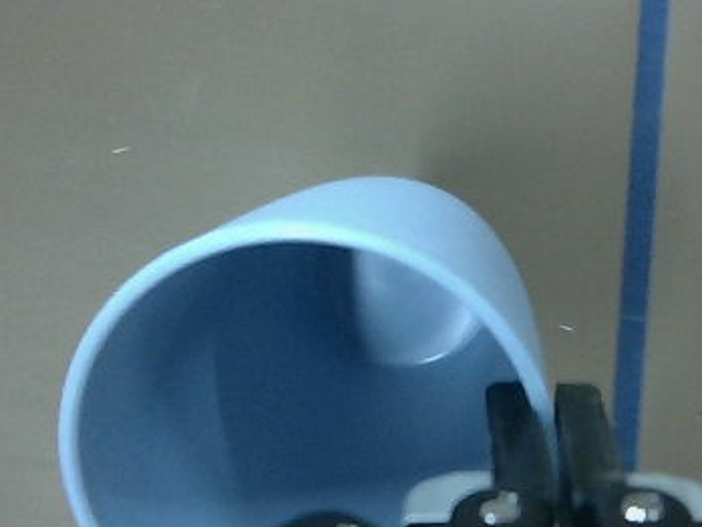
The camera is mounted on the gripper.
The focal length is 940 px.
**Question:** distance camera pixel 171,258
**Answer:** 14.6 cm

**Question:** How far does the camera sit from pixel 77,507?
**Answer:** 15.4 cm

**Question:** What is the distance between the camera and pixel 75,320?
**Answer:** 34.7 cm

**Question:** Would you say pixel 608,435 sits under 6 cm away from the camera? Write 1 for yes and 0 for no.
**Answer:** 0

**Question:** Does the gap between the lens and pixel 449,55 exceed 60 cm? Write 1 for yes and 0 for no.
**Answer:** 0

